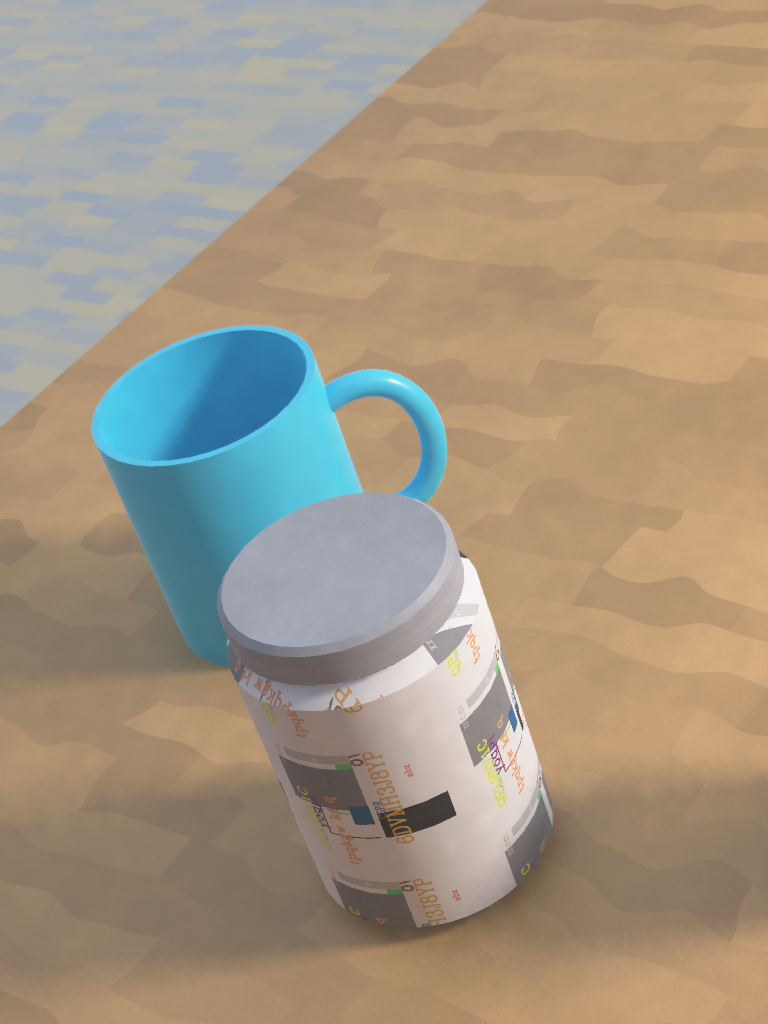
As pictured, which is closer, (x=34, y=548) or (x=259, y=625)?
(x=259, y=625)

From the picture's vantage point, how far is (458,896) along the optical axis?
0.622m

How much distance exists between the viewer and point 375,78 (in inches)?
117.58

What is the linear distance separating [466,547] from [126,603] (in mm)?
141

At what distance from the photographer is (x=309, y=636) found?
22.48 inches

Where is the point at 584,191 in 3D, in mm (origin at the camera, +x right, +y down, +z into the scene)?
(96, -153, 975)

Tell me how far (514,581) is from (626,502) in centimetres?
5.6

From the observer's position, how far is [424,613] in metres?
0.572

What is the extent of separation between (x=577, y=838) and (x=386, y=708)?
0.349 feet

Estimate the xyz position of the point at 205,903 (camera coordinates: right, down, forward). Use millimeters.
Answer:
(-59, 129, 672)

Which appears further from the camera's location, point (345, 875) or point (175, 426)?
point (175, 426)

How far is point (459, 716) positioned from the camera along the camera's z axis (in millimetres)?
590

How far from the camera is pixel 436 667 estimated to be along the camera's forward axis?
0.577 m

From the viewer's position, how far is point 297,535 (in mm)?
611

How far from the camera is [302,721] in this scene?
1.907 feet

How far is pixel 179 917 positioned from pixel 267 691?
0.122 metres

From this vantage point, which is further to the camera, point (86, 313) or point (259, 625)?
point (86, 313)
